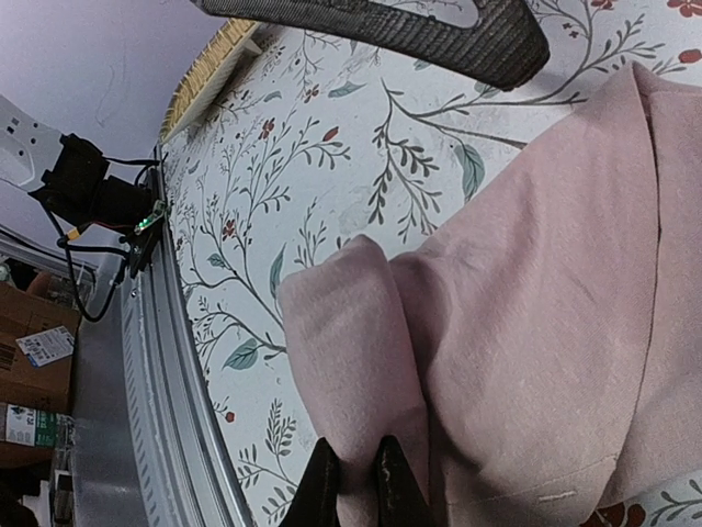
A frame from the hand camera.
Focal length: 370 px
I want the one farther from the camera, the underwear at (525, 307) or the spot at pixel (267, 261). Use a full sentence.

Measured from the camera, the farther of the underwear at (525, 307) and the spot at pixel (267, 261) is the spot at pixel (267, 261).

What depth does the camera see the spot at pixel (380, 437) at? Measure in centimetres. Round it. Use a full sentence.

From the lens, the spot at pixel (380, 437) is about 8 centimetres away.

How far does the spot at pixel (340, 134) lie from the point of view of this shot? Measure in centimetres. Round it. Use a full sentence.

From the viewpoint of this photo, the spot at pixel (340, 134) is 18 centimetres away.

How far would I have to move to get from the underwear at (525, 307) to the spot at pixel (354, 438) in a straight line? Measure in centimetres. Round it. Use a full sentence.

The direct distance between the underwear at (525, 307) and the spot at pixel (354, 438) works out to 5 centimetres.

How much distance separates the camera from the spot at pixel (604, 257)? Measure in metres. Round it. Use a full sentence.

Seen from the camera, the spot at pixel (604, 257) lies at a depth of 0.07 metres.

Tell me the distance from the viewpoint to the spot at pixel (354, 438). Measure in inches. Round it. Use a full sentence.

The spot at pixel (354, 438) is at a depth of 3 inches.

